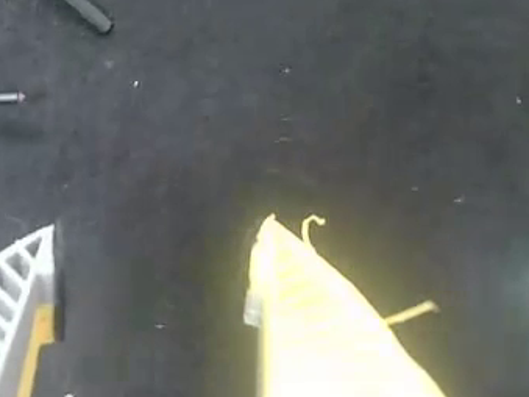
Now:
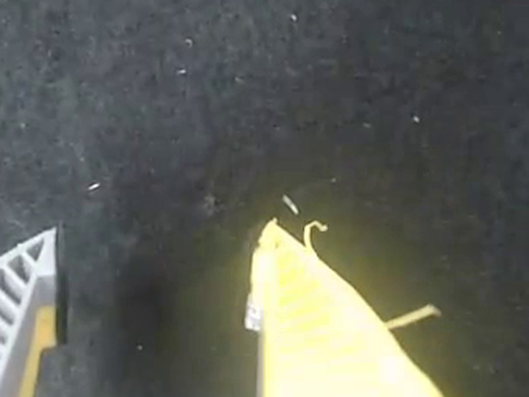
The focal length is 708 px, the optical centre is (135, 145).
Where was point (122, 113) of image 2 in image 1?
[108, 348]
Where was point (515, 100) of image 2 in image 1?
out of view
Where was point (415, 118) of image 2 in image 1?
out of view
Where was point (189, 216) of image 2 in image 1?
out of view
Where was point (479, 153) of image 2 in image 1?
out of view
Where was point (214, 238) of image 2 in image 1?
out of view
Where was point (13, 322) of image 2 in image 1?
on the gripper
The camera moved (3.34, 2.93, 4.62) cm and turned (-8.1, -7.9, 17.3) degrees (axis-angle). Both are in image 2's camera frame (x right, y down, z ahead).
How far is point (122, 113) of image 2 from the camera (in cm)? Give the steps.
In image 1: (108, 348)
Lens distortion: small
Without the rotation = (108, 348) rotated by (8.1, 7.9, -17.3) degrees = (250, 230)
Disparity in x = 250 − 122 = 128 px
Pixels from centre = 250 − 135 = 115 px
Depth = (focal length × move right − pixels from centre × move ahead) / disparity = (708 × 3.34 − 115 × 4.62) / 128 = (2364.72 − 531.3) / 128 = 1833.42 / 128 = 14.3 cm
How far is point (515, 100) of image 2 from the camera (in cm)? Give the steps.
In image 1: out of view, so can't triangulate
Estimated depth ≈ 14.0 cm
